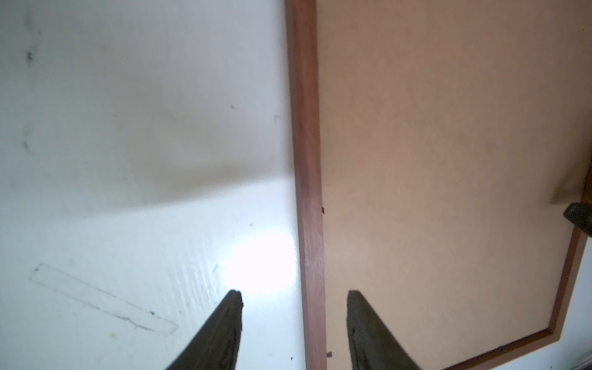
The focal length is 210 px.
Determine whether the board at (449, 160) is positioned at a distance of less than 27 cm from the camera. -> Yes.
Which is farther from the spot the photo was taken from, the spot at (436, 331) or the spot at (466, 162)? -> The spot at (436, 331), by depth.
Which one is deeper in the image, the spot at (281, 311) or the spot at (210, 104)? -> The spot at (281, 311), it's more distant.
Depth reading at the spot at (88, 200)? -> That's 12.1 cm.
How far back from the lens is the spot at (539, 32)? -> 17.9 cm from the camera.
